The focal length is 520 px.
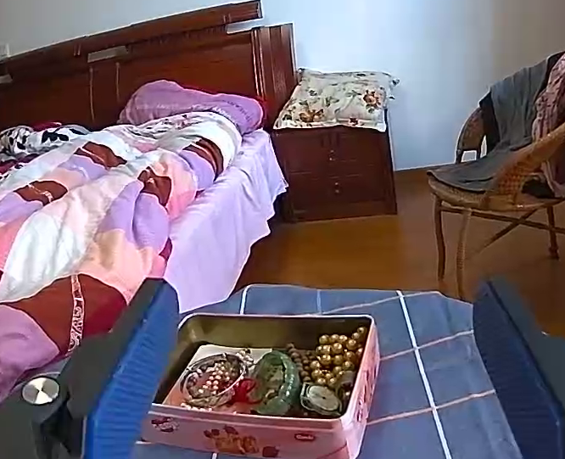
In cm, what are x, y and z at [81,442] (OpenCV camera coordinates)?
(-3.4, 3.7, 7.9)

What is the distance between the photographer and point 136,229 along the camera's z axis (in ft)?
3.67

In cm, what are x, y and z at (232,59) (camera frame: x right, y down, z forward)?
(-24.8, -79.8, 238.1)

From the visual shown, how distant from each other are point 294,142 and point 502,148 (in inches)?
39.86

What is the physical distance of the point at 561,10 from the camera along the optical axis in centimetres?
217.0

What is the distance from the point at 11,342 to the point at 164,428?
0.45 m

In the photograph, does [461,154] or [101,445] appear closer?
[101,445]

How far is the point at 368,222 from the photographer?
90.43 inches

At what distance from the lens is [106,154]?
184.8cm

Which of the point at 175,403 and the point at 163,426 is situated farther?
the point at 175,403

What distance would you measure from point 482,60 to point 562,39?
0.45 m

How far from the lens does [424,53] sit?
7.838 ft

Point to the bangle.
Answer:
(276, 380)

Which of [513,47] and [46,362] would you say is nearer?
[46,362]

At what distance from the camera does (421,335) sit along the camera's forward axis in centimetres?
49.9

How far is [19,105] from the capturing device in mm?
2684

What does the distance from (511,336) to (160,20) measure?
2707mm

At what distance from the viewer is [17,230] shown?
105.2 centimetres
